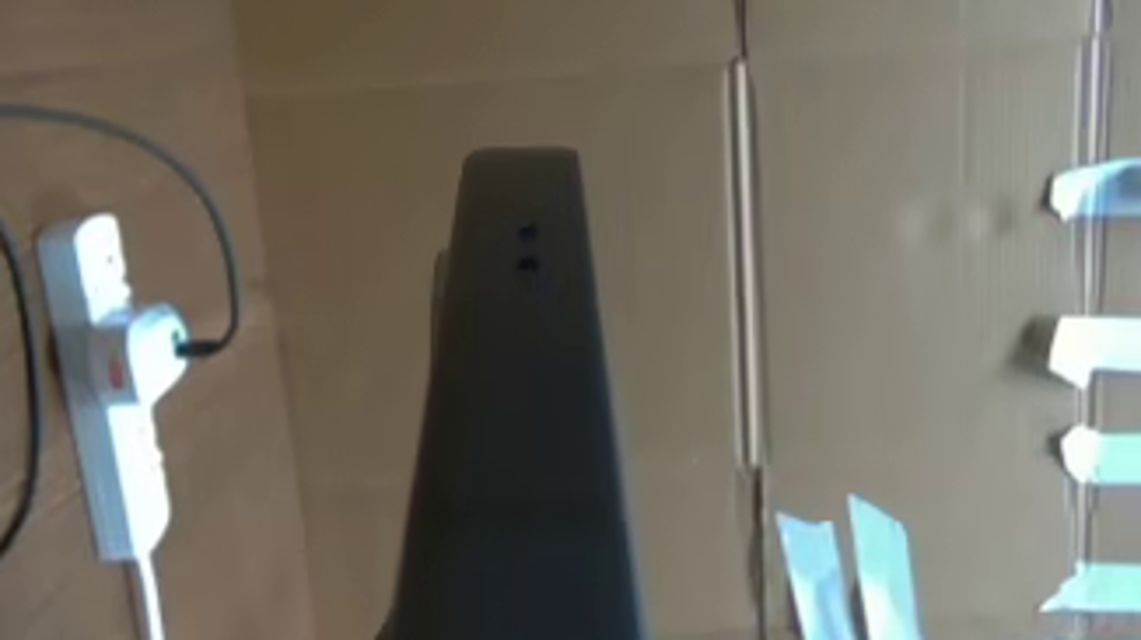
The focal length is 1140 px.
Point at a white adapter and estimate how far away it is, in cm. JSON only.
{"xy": [120, 340], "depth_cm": 63.3}
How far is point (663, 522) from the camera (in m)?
1.089
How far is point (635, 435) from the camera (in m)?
1.070
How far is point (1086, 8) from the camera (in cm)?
95.5
